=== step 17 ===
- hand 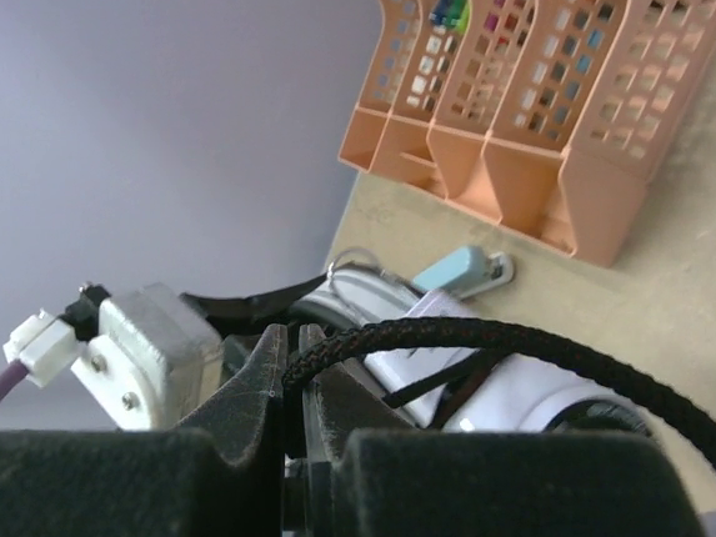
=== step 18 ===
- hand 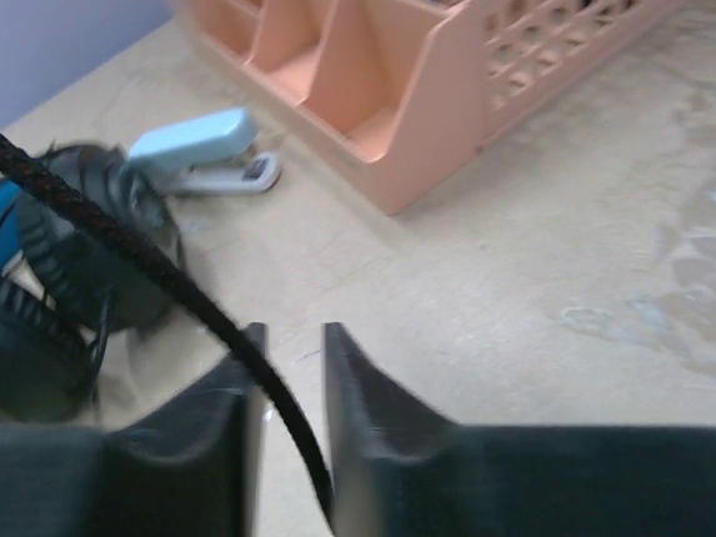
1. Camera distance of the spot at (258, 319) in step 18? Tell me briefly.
Around 294 millimeters.
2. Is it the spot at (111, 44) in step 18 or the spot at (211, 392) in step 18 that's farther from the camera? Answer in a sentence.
The spot at (111, 44) in step 18 is further.
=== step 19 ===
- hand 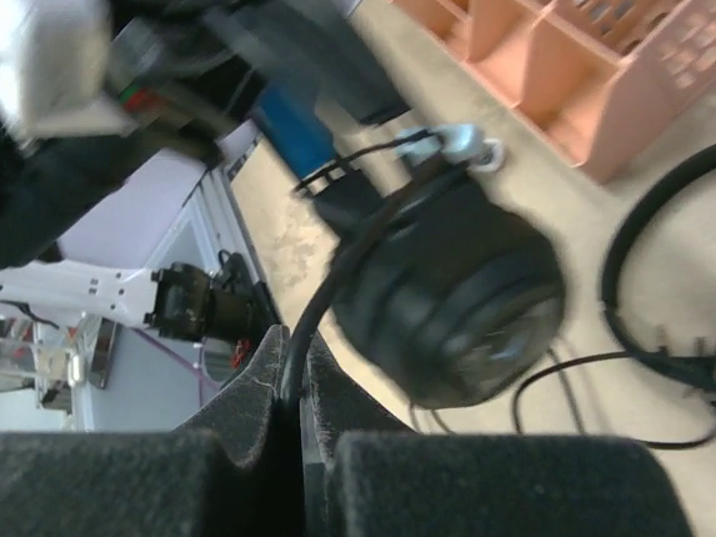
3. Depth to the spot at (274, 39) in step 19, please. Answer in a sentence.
That's 210 millimeters.
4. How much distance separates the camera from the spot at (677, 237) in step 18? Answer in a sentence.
It's about 259 millimeters away.
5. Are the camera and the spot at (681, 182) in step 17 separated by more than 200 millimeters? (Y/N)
Y
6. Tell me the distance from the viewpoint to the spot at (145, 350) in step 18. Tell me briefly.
303 millimeters, roughly.
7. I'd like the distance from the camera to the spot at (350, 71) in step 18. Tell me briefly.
337 millimeters from the camera.
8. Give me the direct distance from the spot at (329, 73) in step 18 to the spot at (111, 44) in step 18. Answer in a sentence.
It comes to 407 millimeters.
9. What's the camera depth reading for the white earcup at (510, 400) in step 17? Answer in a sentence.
I'd estimate 209 millimeters.
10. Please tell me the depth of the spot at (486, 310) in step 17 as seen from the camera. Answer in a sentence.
I'd estimate 529 millimeters.
